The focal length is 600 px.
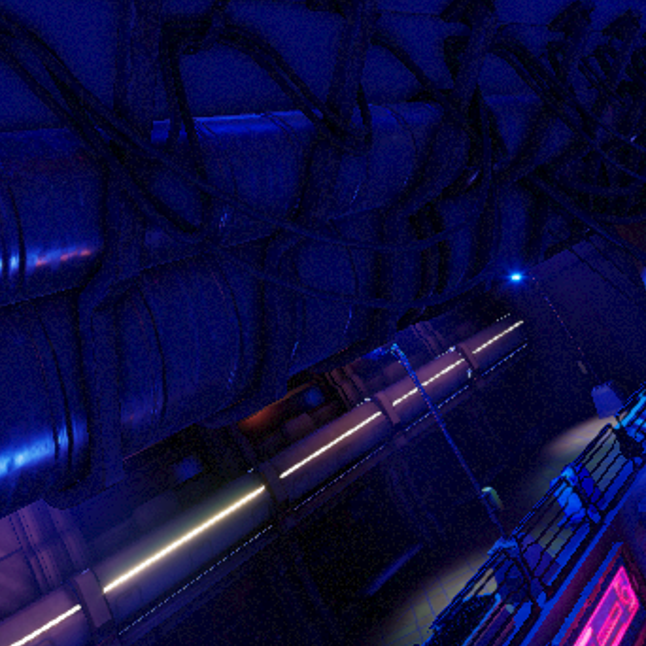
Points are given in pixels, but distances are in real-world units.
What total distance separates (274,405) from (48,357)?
1497 cm

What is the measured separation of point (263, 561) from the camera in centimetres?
1561

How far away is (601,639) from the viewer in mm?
12422

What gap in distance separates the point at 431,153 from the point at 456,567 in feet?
48.0

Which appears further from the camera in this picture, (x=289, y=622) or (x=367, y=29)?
(x=289, y=622)

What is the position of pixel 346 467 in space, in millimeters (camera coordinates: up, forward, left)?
(-4022, 17887, -533)

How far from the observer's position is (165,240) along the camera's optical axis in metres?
3.30

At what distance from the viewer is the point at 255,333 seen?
15.2 feet

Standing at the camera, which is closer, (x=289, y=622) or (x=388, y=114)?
(x=388, y=114)

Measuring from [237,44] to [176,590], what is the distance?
12910mm

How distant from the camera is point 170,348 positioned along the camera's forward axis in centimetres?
403

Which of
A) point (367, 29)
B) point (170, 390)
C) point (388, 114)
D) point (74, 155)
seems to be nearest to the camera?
point (74, 155)

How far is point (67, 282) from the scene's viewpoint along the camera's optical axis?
9.83 ft

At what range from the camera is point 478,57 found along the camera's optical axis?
4.56 m

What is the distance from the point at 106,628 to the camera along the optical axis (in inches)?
469

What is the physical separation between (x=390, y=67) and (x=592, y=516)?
1387cm

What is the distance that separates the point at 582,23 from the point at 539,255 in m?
3.19

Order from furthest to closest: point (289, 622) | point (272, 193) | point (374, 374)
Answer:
point (374, 374)
point (289, 622)
point (272, 193)

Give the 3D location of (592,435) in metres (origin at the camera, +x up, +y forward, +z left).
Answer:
(-3.71, 22.63, -9.02)

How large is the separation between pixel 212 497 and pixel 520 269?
31.0ft

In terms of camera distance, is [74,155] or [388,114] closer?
[74,155]

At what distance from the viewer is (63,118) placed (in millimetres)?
2467

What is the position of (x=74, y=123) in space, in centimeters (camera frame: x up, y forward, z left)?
(88, 248, 110)
